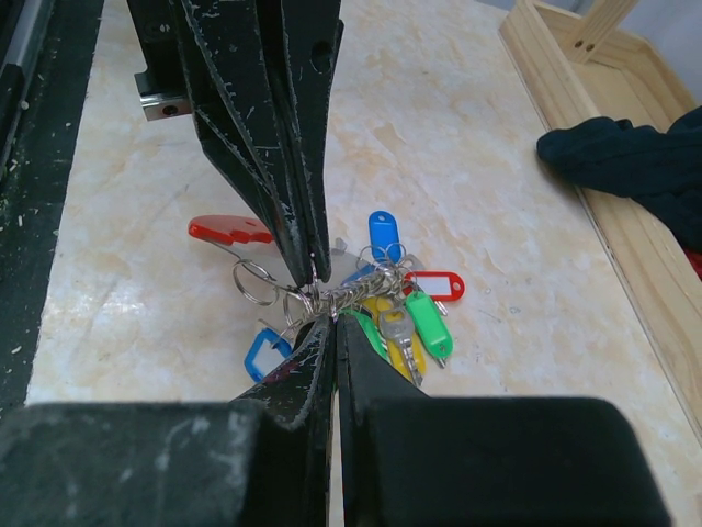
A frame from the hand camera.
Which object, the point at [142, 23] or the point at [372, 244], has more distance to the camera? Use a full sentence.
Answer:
Seen from the camera, of the point at [142, 23] and the point at [372, 244] the further one is the point at [372, 244].
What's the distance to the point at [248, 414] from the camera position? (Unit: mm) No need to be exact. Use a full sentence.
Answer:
Relative to the camera, the point at [248, 414] sits at a depth of 33 millimetres.
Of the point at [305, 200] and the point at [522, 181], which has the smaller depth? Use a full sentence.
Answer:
Looking at the point at [305, 200] and the point at [522, 181], what sits nearer the lens is the point at [305, 200].
